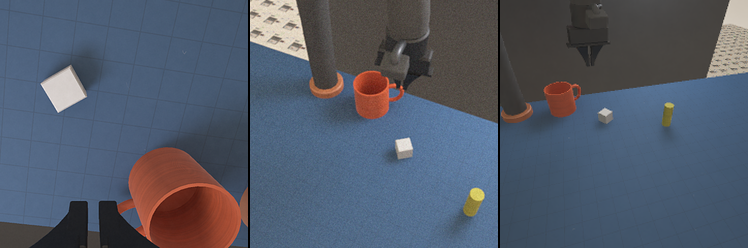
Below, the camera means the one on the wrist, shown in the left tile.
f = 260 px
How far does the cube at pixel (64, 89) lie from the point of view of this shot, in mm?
Approx. 237 mm
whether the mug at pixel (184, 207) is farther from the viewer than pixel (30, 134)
Yes
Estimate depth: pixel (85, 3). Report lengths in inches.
Approx. 9.8 in
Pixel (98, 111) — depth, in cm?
Approx. 28.1 cm
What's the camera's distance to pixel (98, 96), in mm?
Approx. 277 mm
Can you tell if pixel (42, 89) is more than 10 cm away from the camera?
Yes
